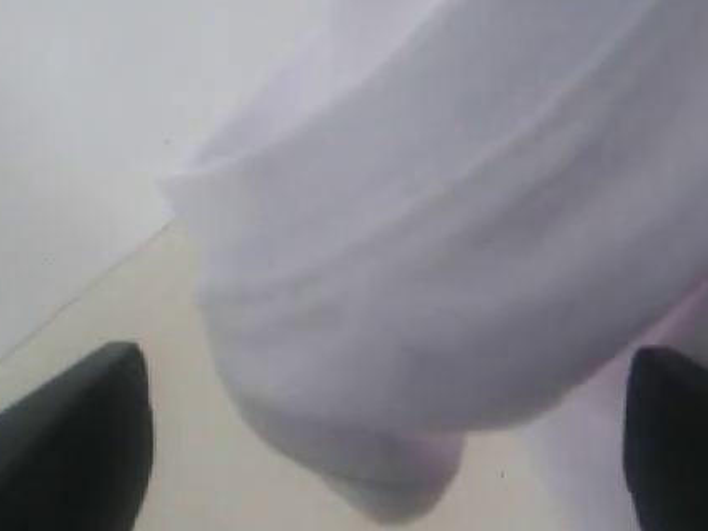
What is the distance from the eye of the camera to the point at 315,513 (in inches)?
18.76

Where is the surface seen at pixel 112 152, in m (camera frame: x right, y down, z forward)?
(-0.163, -0.077, 0.562)

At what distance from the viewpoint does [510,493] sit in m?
0.462

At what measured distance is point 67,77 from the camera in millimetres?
510

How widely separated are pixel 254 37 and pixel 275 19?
0.023 meters

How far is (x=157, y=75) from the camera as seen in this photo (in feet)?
1.835

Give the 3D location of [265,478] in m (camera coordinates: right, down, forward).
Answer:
(-0.051, 0.125, 0.496)

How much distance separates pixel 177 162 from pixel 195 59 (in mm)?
79

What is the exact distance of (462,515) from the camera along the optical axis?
0.460 meters

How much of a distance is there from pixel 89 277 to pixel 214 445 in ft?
0.549

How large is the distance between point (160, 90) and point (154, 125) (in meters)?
0.026

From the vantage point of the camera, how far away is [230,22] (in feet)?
1.915

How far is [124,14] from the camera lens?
51.8 cm

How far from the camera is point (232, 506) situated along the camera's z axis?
488mm

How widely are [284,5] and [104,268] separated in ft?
0.774

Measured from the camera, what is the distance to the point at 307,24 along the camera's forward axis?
0.644 metres

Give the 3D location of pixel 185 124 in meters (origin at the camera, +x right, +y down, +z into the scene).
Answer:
(-0.122, -0.103, 0.600)

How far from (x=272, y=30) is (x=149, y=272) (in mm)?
204
